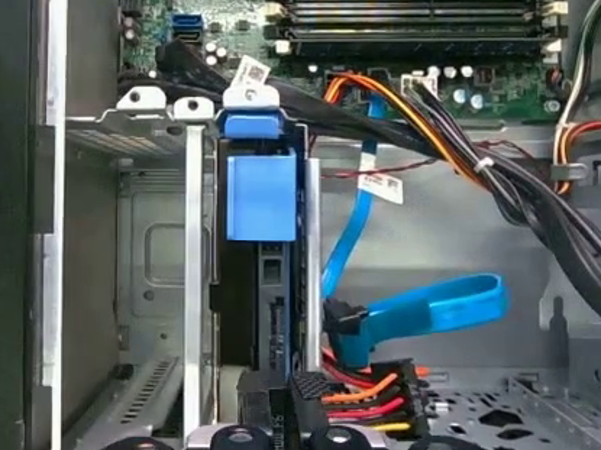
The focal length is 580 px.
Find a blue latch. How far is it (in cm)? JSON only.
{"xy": [467, 301], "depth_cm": 18.5}
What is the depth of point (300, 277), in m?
0.18
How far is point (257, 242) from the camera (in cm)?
18.1
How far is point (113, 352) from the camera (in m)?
0.31
